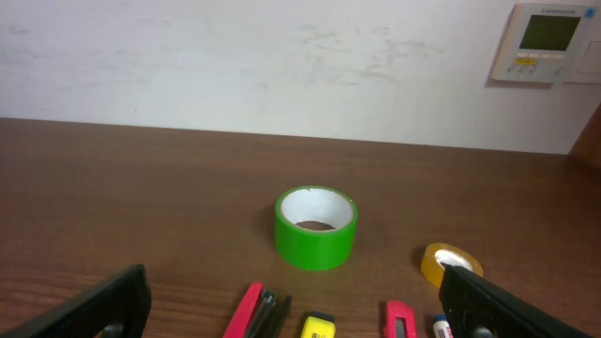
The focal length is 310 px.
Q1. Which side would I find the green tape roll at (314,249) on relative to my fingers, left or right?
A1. right

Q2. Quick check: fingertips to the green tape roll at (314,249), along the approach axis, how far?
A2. 17.1 centimetres

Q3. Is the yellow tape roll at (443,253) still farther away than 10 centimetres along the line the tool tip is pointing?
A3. yes

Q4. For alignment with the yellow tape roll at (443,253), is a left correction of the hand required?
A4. no

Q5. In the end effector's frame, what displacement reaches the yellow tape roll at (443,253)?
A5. right: 15.6 centimetres / down: 14.8 centimetres / forward: 18.9 centimetres

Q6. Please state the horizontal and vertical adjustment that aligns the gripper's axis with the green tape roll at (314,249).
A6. right: 1.5 centimetres / down: 12.8 centimetres

